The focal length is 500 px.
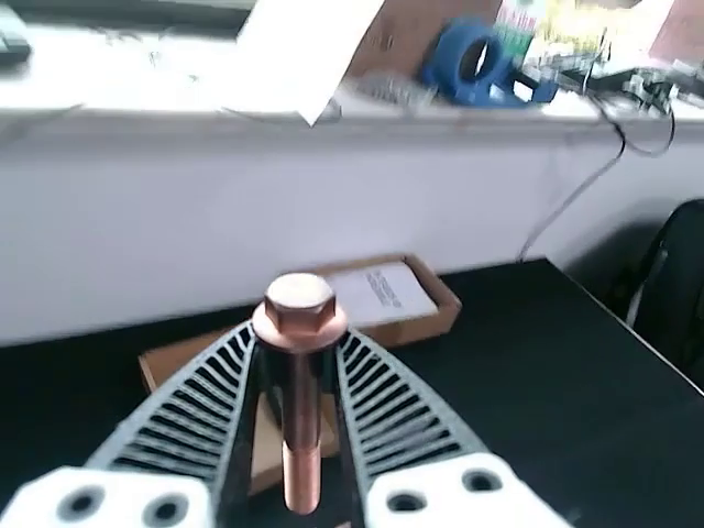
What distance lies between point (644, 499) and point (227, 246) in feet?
1.817

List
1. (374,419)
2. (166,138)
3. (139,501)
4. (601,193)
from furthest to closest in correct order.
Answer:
1. (601,193)
2. (166,138)
3. (374,419)
4. (139,501)

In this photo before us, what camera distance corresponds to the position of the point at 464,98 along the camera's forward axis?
1.937ft

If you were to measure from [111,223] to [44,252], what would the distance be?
0.215 ft

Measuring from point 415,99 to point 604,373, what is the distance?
1.609ft

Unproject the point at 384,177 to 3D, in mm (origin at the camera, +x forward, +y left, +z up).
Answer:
(631, -54, 100)

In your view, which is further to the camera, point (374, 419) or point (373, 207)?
point (373, 207)

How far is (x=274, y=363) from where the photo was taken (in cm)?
11.8

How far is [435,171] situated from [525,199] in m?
0.221

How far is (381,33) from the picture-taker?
53.7 centimetres

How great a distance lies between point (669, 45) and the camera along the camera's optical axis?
39.60 inches

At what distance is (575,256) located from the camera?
100.3 centimetres

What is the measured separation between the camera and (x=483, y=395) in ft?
2.065

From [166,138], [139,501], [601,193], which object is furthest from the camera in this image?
[601,193]

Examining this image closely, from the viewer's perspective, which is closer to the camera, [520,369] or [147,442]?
[147,442]

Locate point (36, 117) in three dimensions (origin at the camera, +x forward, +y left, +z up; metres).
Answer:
(0.381, 0.232, 0.106)

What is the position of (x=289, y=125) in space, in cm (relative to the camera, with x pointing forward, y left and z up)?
(51.6, 5.4, 13.5)

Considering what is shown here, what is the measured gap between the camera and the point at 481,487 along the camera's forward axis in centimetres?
7.8

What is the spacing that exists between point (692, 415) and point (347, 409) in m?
0.815

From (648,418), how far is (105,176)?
2.398 feet

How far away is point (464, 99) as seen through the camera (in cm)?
59.0

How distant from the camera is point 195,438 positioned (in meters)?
0.088

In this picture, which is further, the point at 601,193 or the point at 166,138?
the point at 601,193
